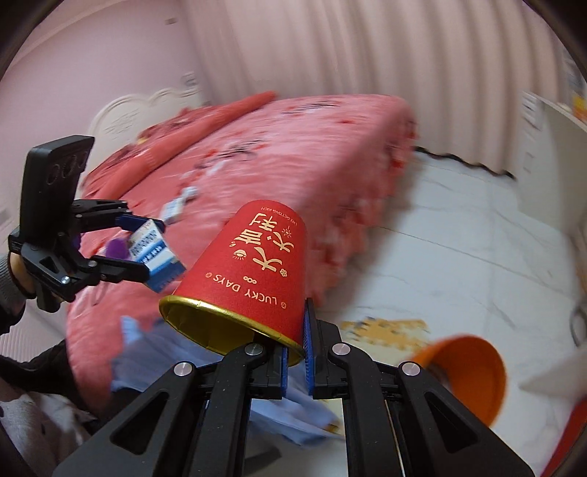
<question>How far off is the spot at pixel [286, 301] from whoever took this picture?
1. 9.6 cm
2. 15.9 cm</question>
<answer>1.</answer>
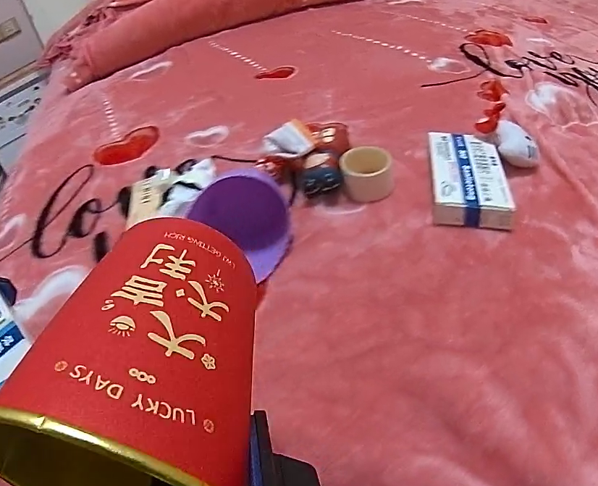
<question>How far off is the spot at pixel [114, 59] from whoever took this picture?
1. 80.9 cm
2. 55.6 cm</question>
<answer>1.</answer>
